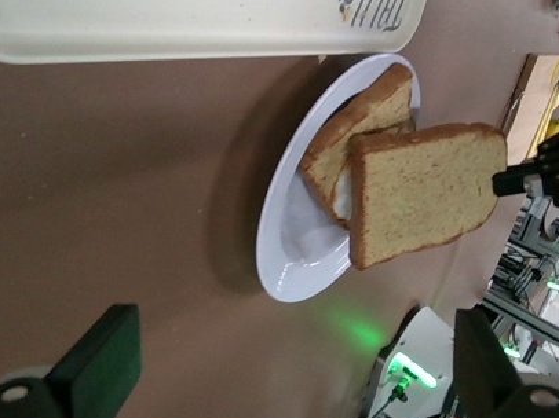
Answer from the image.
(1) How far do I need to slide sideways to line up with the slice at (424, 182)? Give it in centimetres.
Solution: 8.8cm to the right.
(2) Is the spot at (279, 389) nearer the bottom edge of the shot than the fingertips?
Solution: Yes.
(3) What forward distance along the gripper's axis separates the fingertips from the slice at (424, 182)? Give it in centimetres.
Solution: 28.8cm forward.
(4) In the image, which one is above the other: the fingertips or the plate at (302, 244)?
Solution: The plate at (302, 244) appears above the fingertips in the image.
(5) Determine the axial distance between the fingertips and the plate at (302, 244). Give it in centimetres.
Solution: Something like 27.3cm.
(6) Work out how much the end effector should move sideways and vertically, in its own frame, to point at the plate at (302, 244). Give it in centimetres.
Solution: It's 1.5cm to the left and 5.0cm down.
